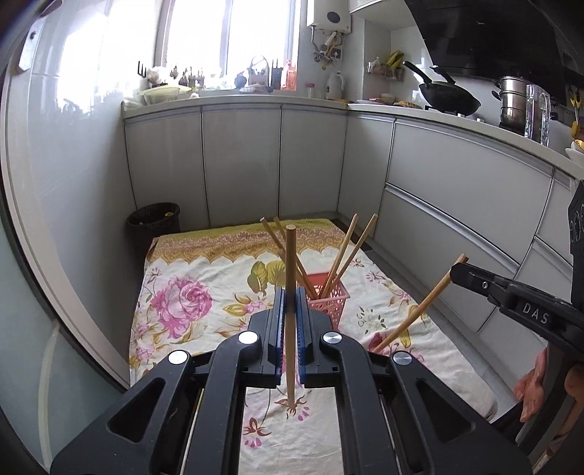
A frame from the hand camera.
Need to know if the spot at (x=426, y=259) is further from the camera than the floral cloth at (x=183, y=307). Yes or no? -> Yes
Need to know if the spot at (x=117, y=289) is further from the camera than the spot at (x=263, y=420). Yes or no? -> Yes
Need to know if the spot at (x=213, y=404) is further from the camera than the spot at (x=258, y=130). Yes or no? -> No
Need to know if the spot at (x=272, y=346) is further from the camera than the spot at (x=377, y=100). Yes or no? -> No
